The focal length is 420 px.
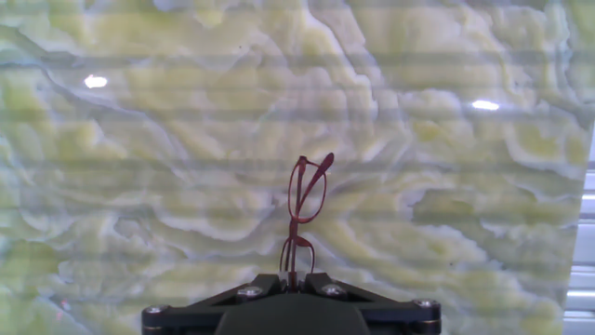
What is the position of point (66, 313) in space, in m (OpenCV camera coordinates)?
(-0.205, 0.131, 0.369)

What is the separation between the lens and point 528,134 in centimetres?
31.0

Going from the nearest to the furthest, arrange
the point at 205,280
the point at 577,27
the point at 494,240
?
the point at 577,27
the point at 494,240
the point at 205,280

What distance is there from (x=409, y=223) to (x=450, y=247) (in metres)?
0.04

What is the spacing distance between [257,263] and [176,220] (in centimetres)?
7.5

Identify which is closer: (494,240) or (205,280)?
(494,240)

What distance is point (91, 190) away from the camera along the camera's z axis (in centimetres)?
34.3

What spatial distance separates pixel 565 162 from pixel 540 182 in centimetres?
2.3

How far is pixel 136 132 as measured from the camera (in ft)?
1.08

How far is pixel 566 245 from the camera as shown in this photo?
32.6 cm

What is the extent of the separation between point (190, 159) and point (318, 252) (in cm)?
12.7

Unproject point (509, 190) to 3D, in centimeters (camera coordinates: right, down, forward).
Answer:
(15.8, 2.0, 32.0)

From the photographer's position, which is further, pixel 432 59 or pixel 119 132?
pixel 119 132

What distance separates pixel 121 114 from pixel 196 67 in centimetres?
7.1

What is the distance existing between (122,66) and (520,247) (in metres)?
0.34

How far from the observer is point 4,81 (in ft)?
1.08

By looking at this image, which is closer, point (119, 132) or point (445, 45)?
point (445, 45)

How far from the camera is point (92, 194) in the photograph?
34.4 cm

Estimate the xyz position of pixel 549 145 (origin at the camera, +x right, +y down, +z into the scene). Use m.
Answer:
(0.184, -0.013, 0.311)

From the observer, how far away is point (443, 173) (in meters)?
0.32

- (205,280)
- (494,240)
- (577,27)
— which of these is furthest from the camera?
(205,280)

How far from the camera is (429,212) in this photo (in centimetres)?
32.8

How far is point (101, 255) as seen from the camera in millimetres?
355
